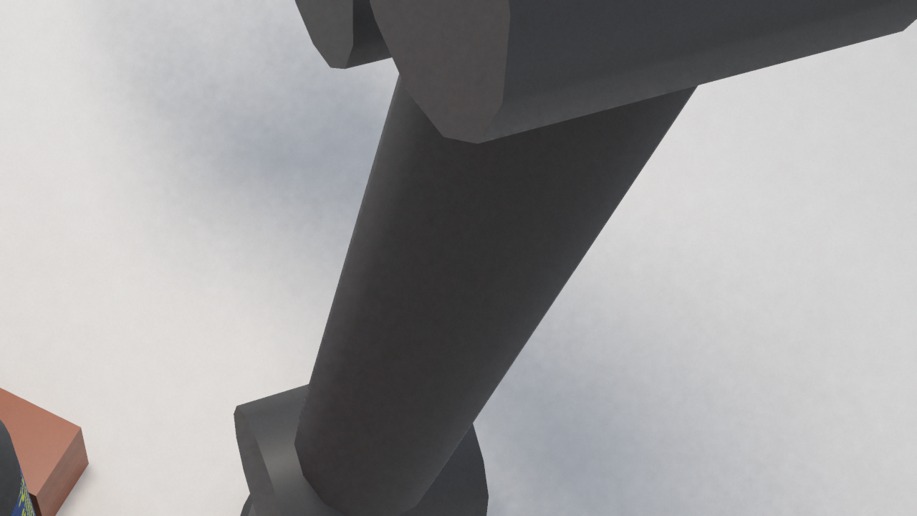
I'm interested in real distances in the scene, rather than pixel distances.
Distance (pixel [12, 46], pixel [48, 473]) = 28.5cm
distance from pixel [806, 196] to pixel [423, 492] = 39.6cm
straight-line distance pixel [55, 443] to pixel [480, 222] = 43.1cm
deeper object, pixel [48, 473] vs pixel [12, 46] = pixel [12, 46]
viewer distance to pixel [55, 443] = 71.0cm
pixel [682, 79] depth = 25.7cm
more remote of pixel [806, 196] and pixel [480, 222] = pixel [806, 196]
